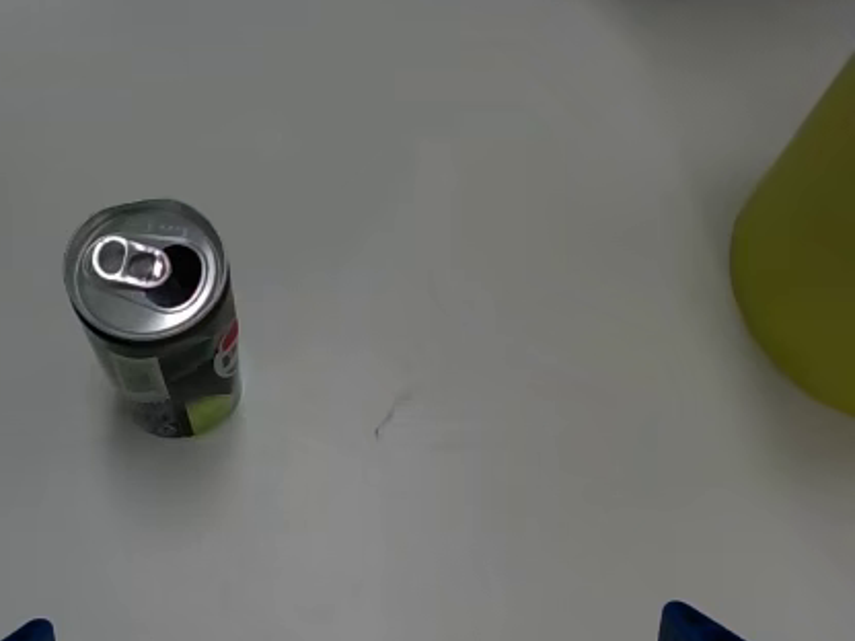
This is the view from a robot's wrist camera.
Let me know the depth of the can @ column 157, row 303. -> 25.5 cm, roughly.
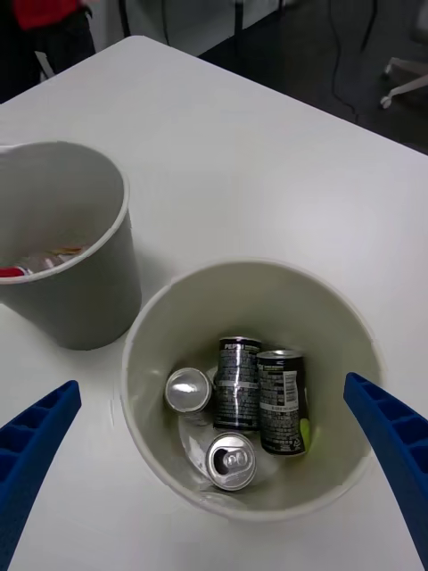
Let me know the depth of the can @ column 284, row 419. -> 36.3 cm, roughly.
